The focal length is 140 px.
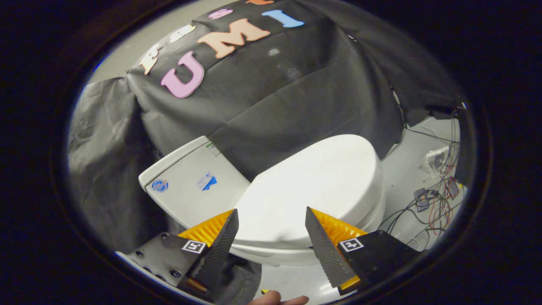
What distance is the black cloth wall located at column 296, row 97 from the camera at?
~61.5 centimetres

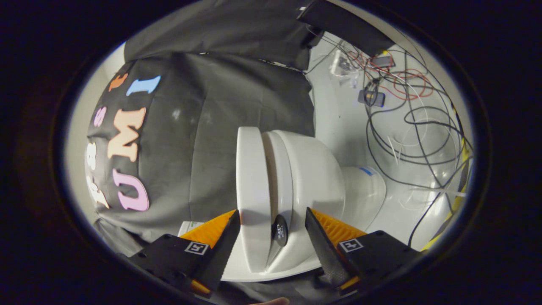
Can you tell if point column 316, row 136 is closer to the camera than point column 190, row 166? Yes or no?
no

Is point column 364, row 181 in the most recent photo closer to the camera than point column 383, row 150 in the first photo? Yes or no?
yes

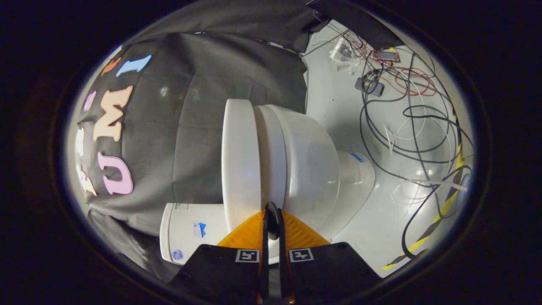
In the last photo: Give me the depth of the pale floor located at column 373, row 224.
~29.9 centimetres

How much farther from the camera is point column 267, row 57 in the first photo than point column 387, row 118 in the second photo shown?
20.1 centimetres

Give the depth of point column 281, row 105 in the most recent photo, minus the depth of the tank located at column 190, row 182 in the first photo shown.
35.6 centimetres

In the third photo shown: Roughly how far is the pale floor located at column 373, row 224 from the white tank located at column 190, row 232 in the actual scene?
~57.0 centimetres

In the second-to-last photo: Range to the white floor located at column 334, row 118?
~59.9 centimetres

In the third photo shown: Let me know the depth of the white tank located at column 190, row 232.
~31.8 centimetres

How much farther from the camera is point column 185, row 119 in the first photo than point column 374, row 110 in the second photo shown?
26.2 centimetres

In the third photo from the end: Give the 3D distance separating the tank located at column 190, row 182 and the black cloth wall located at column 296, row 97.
~61.4 centimetres

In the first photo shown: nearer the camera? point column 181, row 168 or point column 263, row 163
point column 181, row 168

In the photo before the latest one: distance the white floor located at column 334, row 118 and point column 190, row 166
~76.9 centimetres

